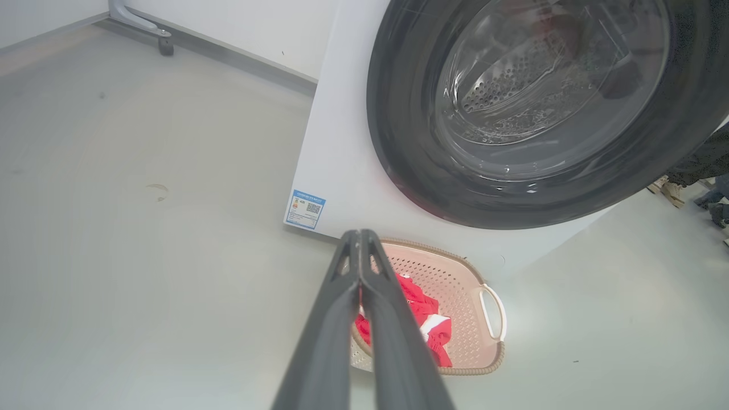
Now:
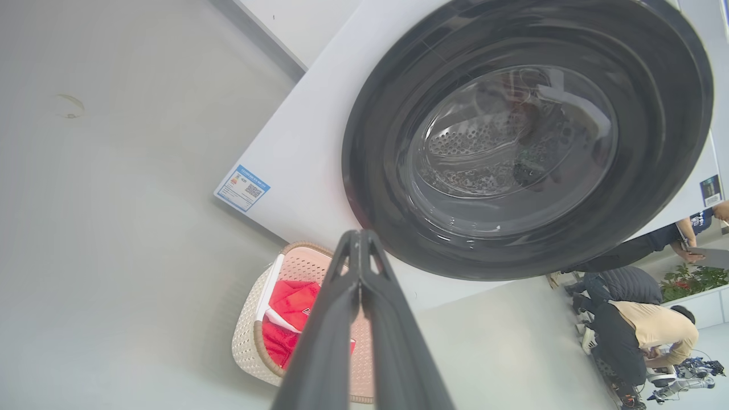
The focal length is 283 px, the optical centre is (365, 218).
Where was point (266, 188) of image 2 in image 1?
[323, 201]
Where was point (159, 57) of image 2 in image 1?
[207, 127]
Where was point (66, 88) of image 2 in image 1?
[149, 178]
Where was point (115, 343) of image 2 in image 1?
[245, 367]
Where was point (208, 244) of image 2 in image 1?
[293, 267]
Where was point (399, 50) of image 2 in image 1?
[388, 23]
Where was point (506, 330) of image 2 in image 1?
[631, 270]
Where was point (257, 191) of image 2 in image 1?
[316, 207]
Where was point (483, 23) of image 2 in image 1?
out of view
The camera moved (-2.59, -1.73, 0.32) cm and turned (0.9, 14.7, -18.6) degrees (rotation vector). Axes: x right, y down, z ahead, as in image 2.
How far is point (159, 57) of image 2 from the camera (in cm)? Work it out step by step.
Same point in image 1: (207, 127)
Lens distortion: too large to triangulate
Depth ≈ 69.6 cm
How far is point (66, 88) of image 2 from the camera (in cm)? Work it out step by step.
Same point in image 1: (149, 178)
Lens distortion: too large to triangulate
Depth ≈ 50.4 cm
